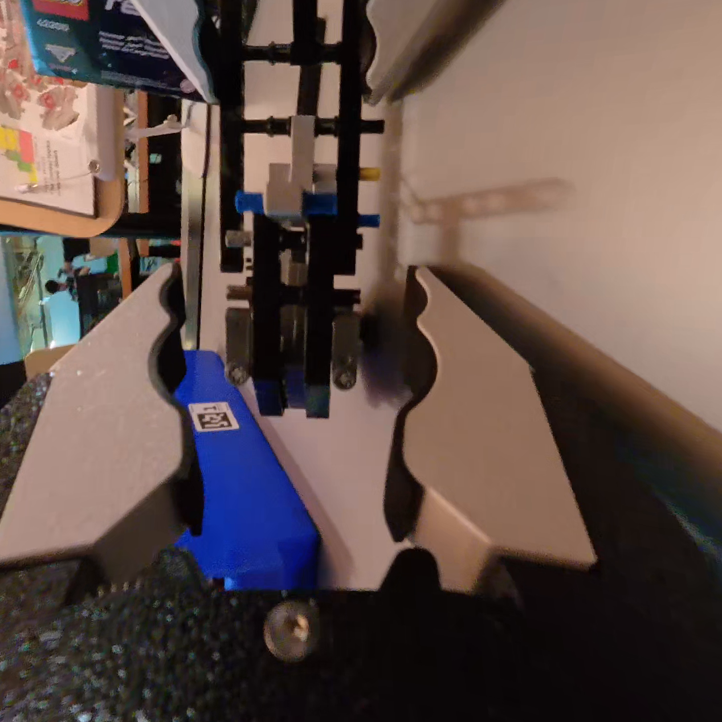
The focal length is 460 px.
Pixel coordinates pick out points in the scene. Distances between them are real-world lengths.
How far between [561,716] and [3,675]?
5.5 cm

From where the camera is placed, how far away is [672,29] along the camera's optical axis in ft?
0.276

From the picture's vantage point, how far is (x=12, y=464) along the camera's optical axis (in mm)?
67

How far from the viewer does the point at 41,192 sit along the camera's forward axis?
0.377 meters

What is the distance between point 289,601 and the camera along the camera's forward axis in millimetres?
55

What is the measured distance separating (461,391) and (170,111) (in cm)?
183.4

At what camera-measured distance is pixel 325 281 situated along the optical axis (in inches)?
5.31

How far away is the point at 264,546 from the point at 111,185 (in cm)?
34.7

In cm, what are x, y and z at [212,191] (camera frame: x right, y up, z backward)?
(-15.1, 17.0, -42.4)

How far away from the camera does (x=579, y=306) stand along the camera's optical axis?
107 millimetres

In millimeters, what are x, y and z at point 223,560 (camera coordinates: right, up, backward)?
(-64, -87, -208)

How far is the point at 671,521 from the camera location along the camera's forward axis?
0.246 ft

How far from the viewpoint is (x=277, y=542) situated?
230 millimetres

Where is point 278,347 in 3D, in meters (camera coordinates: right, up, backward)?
(-0.027, 0.005, -0.140)

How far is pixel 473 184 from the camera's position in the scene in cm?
12.9
